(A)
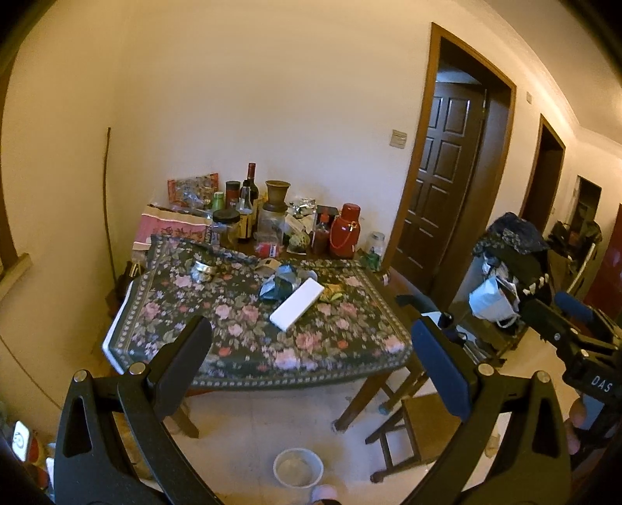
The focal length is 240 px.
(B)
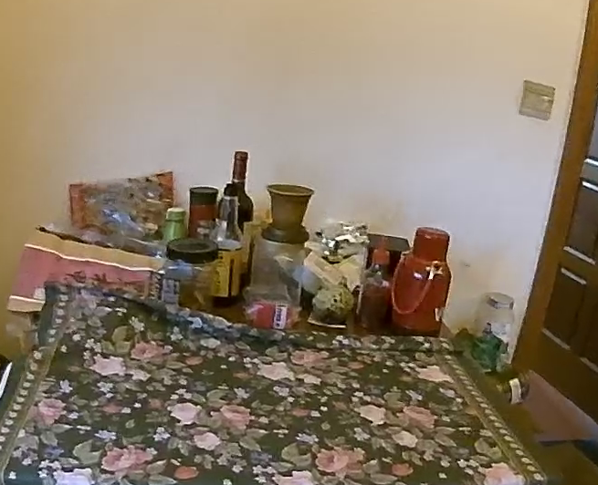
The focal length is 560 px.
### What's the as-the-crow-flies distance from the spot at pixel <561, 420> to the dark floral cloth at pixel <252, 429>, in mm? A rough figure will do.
1846

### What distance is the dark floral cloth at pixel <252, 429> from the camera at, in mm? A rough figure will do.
686

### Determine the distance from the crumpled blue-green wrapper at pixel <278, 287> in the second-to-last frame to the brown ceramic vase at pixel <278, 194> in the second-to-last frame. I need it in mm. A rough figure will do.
338

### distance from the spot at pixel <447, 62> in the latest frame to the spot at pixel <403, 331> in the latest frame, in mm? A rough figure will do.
631

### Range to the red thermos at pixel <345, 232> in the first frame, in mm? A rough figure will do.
817

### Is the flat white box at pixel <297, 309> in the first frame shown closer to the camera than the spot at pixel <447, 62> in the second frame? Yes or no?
yes

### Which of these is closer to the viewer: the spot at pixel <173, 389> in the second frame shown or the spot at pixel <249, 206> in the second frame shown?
spot at pixel <173, 389> in the second frame shown

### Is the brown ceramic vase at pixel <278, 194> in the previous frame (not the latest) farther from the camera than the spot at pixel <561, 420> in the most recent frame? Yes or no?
no

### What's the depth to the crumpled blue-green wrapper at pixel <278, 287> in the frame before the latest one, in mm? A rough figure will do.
570

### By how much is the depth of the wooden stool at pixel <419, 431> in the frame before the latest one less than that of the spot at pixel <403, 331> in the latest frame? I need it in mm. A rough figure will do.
483

